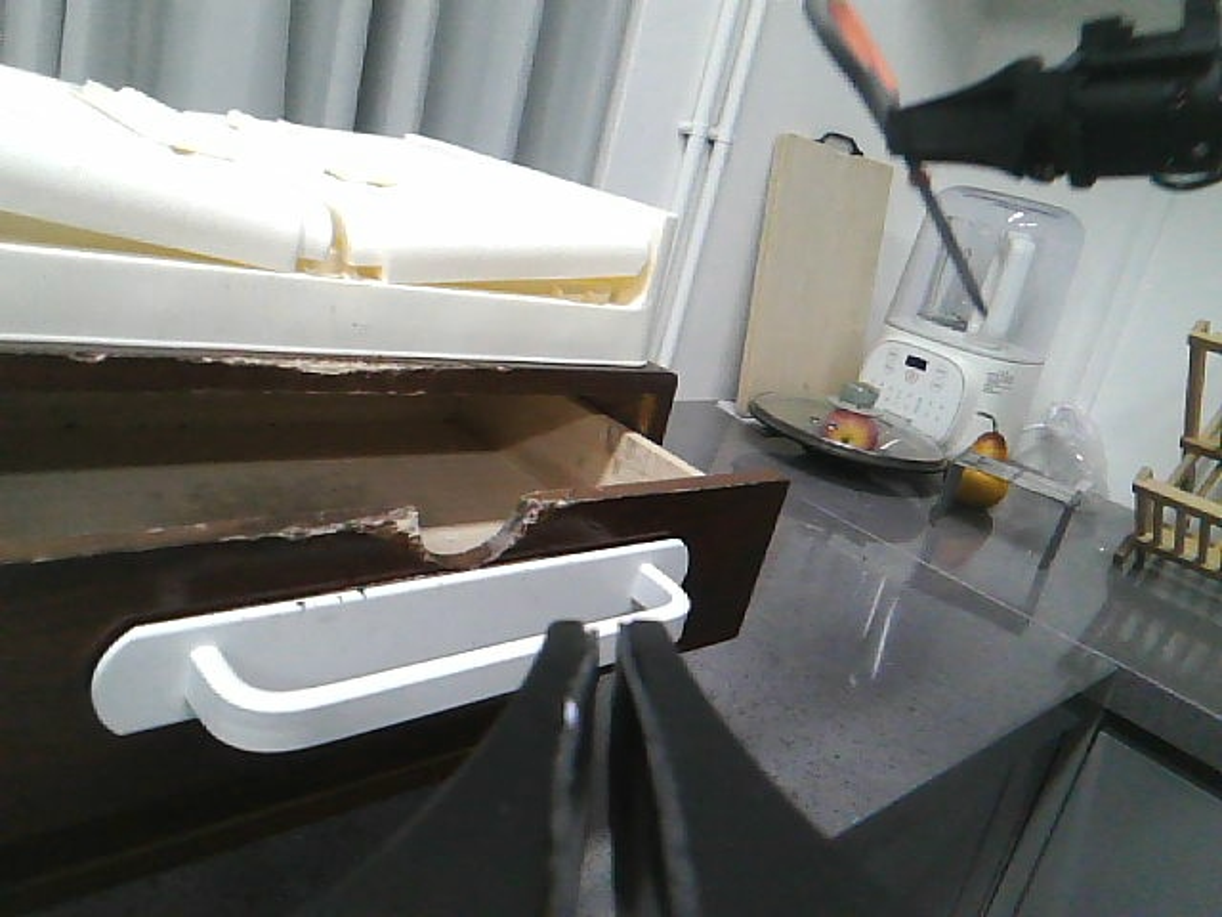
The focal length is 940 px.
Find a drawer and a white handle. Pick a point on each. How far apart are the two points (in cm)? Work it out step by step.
Drawer: at (180, 491), depth ≈ 40.3 cm
White handle: at (193, 658), depth ≈ 23.8 cm
Offset across the image ≈ 8.4 cm
Depth offset = 40.3 − 23.8 = 16.5 cm
Straight-line distance = √(offset across the image² + depth offset²) = √(8.4² + 16.5²) = 18.5 cm
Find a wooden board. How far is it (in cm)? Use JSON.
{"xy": [825, 214], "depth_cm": 135.7}
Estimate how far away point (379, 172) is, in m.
0.418
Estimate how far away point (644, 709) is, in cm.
8.9
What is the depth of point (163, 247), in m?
0.302
